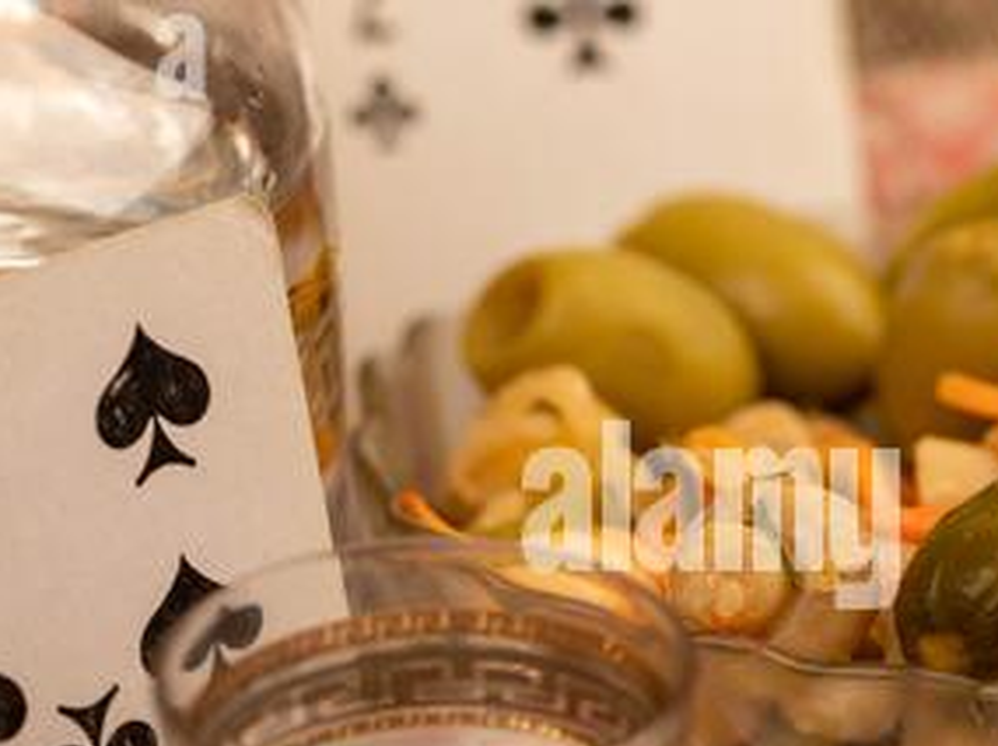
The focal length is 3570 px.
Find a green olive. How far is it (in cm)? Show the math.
Position in the image: (618, 337)
Edge pixels: (477, 302), (758, 376)
Apparent size = √((758 − 477)² + (376 − 302)²) = 291 px
Real size ≈ 3.2 cm
Depth = focal length × real size / apparent size = 3570 × 3.2 / 291 = 39.3 cm
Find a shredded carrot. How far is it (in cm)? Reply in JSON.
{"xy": [992, 401], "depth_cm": 37.8}
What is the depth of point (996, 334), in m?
0.39
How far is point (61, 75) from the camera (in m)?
0.33
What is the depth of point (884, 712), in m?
0.33
